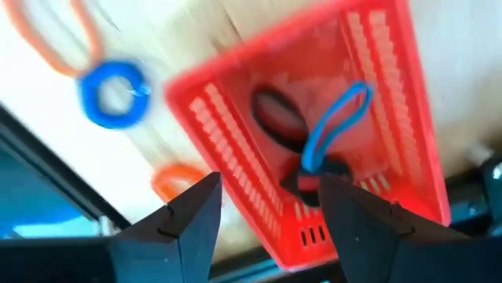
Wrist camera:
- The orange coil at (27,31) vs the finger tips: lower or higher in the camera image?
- higher
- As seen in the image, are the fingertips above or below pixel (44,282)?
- above
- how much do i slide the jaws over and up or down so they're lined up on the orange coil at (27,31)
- 15.9cm left, then 6.4cm up
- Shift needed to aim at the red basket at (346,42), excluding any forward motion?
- 5.0cm right, then 5.7cm up
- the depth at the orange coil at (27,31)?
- 16.8cm
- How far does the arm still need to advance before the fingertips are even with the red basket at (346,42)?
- 7.5cm
